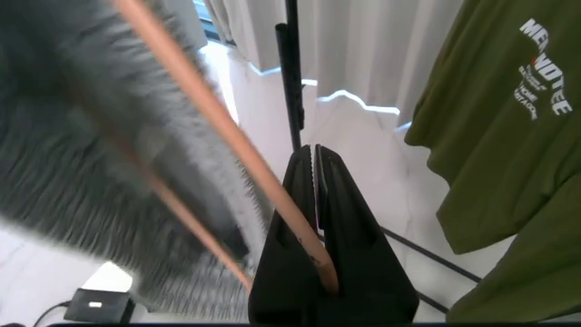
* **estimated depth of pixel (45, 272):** 1067mm
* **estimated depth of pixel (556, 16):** 325mm
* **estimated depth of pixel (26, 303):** 1004mm
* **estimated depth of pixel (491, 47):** 455mm
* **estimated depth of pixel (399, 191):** 1183mm
